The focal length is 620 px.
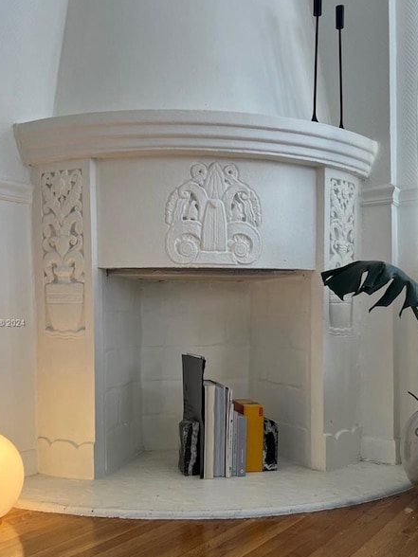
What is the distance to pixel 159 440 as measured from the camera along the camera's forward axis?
9.08 ft

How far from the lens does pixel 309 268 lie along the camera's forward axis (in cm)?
244

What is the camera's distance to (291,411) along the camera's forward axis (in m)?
2.58

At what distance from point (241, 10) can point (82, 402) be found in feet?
5.32

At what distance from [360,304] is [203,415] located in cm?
82

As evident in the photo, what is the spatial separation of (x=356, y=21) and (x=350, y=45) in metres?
0.10

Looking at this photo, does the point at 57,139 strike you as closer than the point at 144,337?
Yes

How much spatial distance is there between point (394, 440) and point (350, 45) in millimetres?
1651

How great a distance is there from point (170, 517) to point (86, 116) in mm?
1383

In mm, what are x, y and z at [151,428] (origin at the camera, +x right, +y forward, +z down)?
(-264, 2768, 687)

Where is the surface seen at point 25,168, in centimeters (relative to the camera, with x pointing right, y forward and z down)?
(-70, 238, -42)

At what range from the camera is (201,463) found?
2.33m

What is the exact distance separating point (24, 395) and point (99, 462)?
1.27 feet

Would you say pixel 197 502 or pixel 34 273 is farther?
pixel 34 273

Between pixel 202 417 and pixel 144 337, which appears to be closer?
pixel 202 417

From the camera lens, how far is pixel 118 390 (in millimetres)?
2436

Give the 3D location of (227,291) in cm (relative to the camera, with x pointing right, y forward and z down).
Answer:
(8, 287, 6)

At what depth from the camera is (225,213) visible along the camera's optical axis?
7.48 ft

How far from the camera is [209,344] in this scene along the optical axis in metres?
2.82

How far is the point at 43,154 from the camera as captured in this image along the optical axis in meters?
2.31

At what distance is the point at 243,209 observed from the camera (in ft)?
7.55
